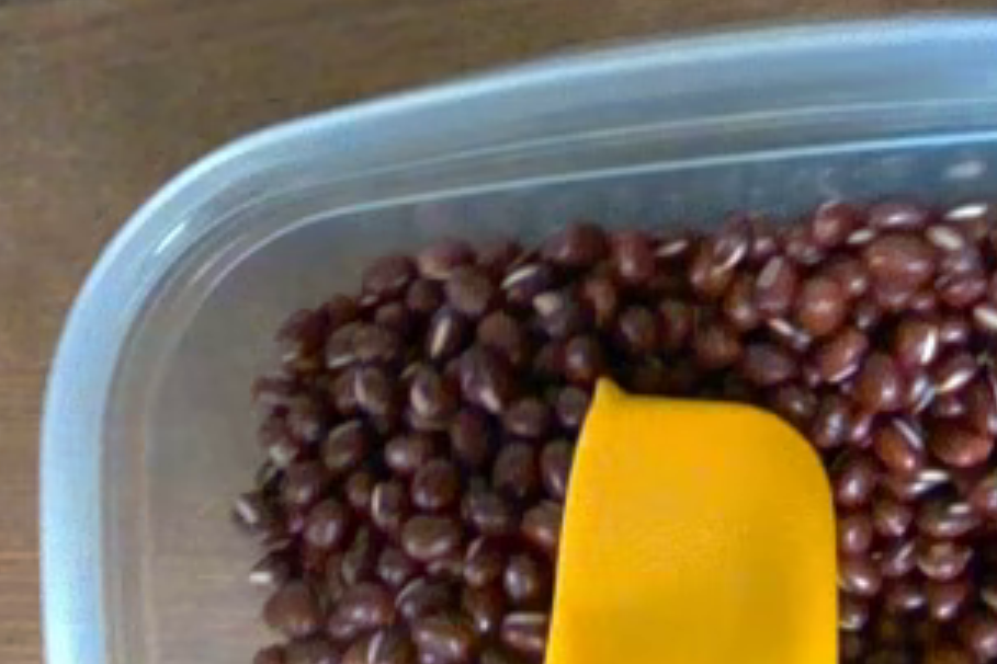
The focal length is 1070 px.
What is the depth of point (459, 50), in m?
0.197
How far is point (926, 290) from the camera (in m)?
0.135
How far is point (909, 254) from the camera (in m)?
0.134
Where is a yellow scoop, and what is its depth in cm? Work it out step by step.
Pixel: (692, 599)
Edges: (551, 640), (834, 649)
Span in the image = √((834 - 551)² + (649 - 640)²) = 283 px
Physical span ≈ 3.3 cm
Depth = focal length · physical span / span in the image = 1070 · 3.3 / 283 = 12.5 cm
